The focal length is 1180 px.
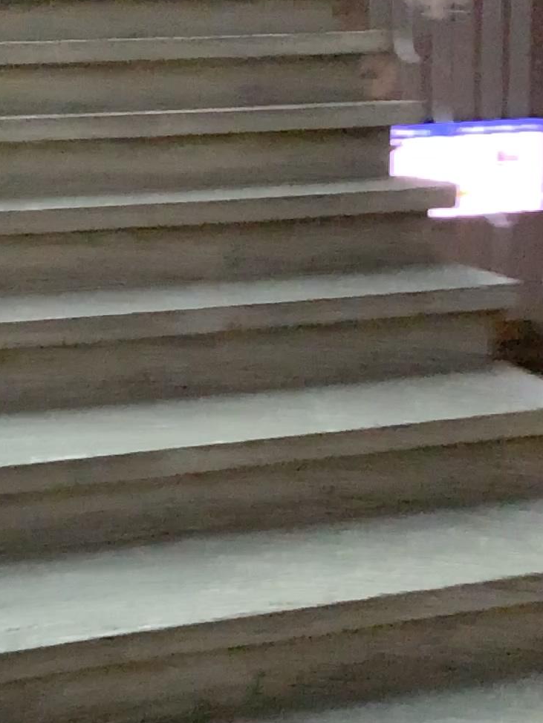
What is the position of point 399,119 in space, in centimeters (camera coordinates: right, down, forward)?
(27, -51, 257)

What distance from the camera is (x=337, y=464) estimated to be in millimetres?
1917

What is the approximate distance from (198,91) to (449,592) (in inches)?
62.3

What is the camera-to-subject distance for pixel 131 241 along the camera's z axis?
2.38 m

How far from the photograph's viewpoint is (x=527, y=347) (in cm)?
223

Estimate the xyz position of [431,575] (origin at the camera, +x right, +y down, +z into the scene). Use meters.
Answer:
(0.23, 0.31, 1.67)

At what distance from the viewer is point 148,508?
72.8 inches

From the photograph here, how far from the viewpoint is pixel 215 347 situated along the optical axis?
2136mm

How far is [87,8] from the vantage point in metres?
3.09

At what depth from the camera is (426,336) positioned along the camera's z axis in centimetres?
221

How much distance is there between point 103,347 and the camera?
6.87 feet

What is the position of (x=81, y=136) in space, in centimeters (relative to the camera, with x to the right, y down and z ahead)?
(-42, -50, 267)

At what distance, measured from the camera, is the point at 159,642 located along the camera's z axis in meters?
1.57
